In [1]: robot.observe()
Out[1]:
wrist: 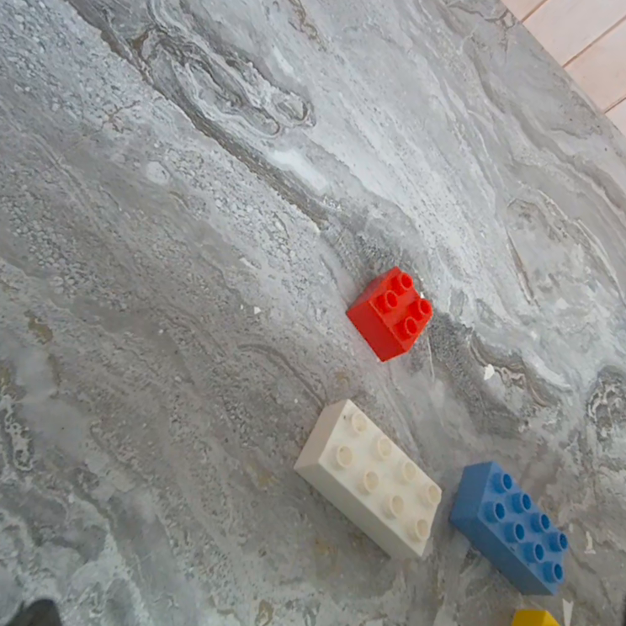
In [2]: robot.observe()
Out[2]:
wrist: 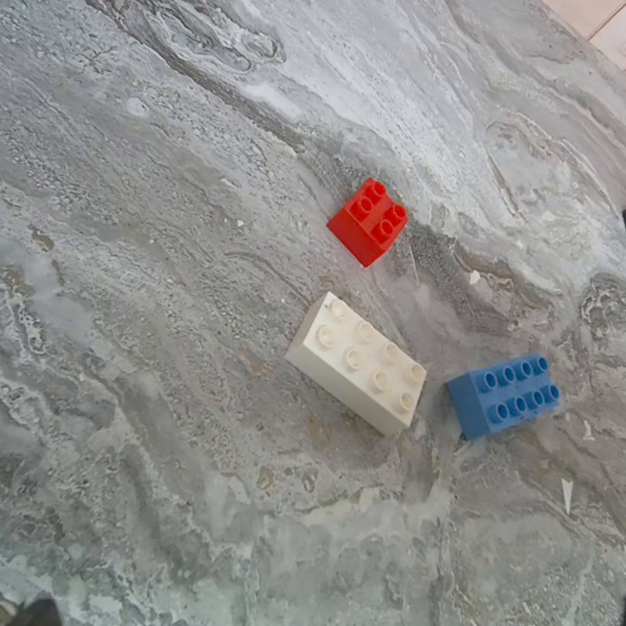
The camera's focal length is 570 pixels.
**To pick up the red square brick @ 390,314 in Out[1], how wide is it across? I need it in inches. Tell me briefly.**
The red square brick @ 390,314 in Out[1]: about 1.5 inches.

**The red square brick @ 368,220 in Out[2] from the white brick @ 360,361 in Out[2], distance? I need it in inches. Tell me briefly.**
That's roughly 3.0 inches.

